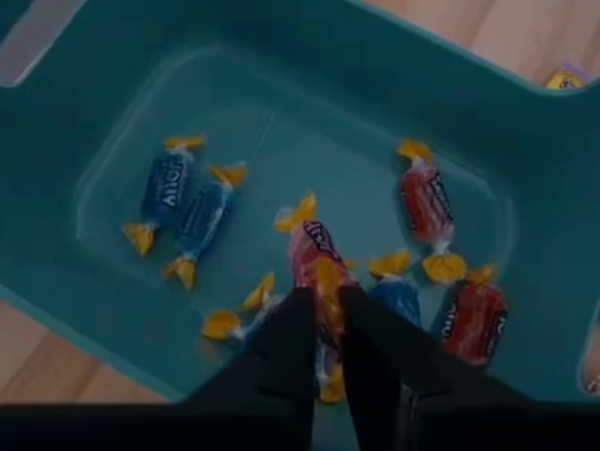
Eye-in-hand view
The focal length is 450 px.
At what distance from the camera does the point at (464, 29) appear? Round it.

9in.

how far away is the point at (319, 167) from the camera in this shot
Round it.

8in.

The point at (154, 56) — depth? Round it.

8in.

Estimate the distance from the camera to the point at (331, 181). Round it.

8in.

